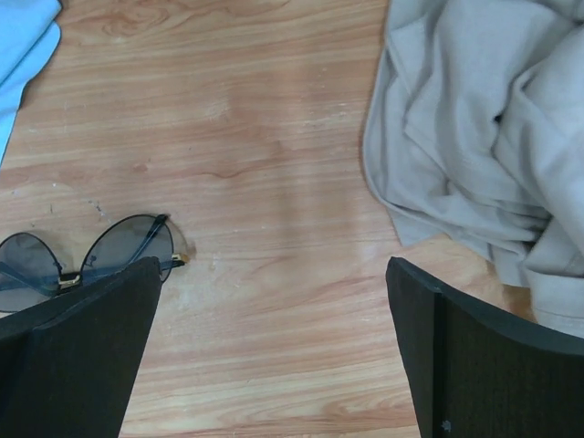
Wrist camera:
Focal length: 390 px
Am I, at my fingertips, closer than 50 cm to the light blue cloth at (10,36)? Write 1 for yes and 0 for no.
1
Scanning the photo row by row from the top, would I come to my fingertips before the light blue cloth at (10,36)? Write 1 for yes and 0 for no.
0
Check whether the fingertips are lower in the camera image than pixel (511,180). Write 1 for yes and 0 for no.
1
